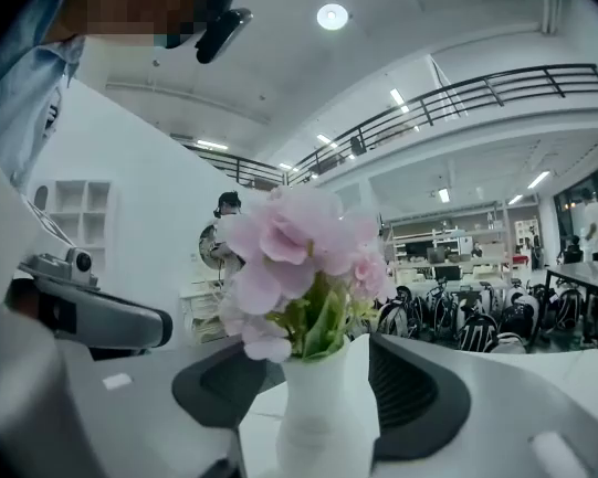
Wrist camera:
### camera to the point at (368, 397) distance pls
roughly 0.22 meters

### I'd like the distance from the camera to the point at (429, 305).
roughly 1.50 meters

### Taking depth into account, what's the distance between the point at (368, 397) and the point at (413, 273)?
roughly 3.33 meters

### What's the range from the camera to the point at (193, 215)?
roughly 1.82 meters

